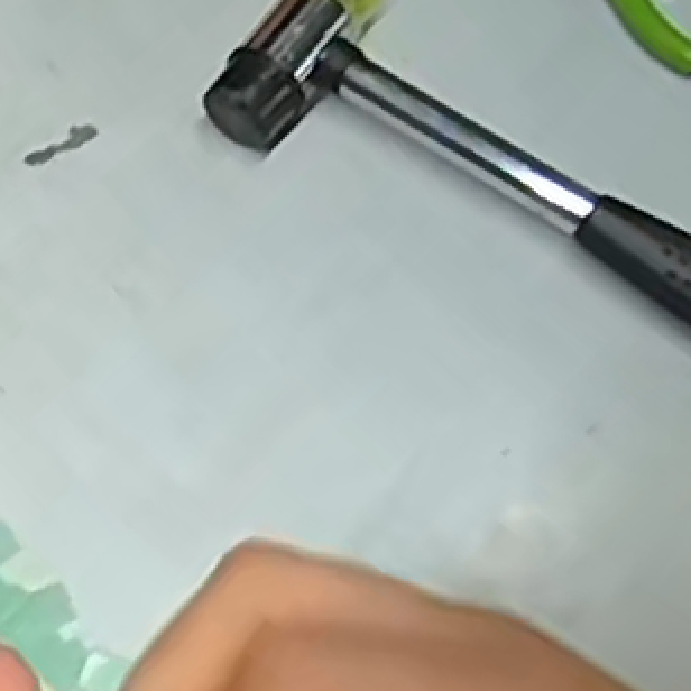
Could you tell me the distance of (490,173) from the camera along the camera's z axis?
36.0 centimetres

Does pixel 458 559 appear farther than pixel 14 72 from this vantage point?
No

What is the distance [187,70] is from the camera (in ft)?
1.241

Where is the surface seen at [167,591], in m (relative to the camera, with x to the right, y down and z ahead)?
(-0.042, 0.058, 0.323)

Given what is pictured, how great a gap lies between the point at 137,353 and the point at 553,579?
0.117 metres

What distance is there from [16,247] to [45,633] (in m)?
0.102

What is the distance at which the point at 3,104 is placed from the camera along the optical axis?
37.2cm

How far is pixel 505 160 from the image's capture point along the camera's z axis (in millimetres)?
357

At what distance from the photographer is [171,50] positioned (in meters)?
0.383

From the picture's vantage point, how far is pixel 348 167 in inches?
14.37

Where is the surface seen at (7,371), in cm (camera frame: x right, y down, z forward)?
(-8.7, 0.7, 34.3)

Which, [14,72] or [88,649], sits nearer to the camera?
[88,649]

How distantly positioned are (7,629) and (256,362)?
3.49 inches

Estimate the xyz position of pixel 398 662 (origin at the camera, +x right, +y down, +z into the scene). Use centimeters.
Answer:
(0.8, 4.9, 21.4)

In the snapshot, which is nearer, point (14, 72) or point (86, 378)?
point (86, 378)

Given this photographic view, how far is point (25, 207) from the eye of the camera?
36.0 cm

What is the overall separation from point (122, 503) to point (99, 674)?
4.0 centimetres

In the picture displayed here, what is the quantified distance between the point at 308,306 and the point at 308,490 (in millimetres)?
50

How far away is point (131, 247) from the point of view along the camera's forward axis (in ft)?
1.173

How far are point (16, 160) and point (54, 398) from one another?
7.1 cm

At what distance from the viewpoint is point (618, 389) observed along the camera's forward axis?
1.156ft
